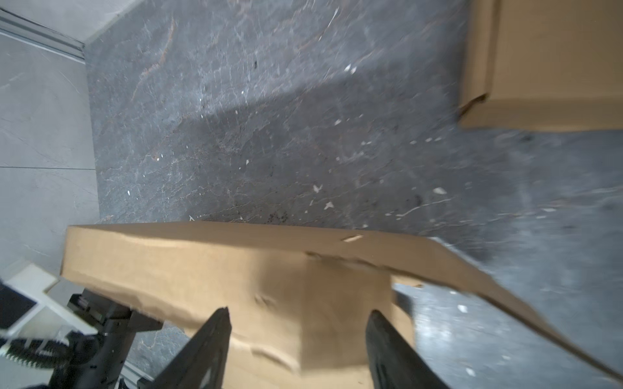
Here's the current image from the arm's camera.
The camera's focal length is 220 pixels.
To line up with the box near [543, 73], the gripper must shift right.
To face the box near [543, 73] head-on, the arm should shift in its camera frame up.
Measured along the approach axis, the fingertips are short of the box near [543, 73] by 0.086 metres.
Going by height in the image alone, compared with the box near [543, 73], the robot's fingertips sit lower.
